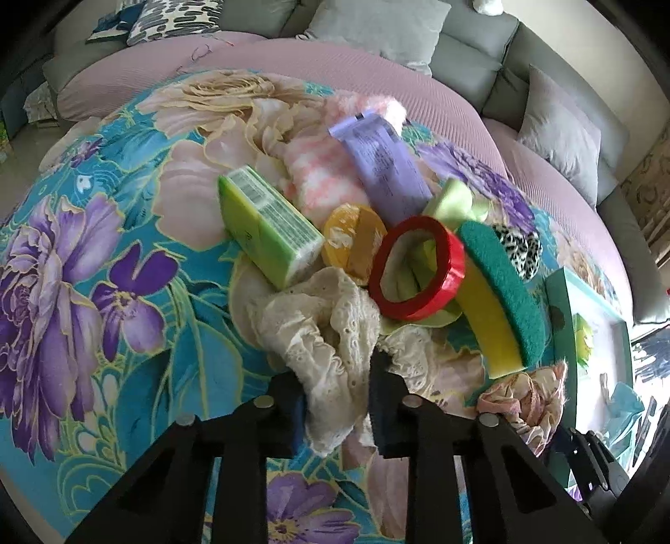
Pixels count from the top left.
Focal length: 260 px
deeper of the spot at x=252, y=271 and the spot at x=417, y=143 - The spot at x=417, y=143
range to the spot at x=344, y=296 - 11.5 cm
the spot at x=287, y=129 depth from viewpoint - 21.0 cm
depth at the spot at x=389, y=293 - 13.9 cm
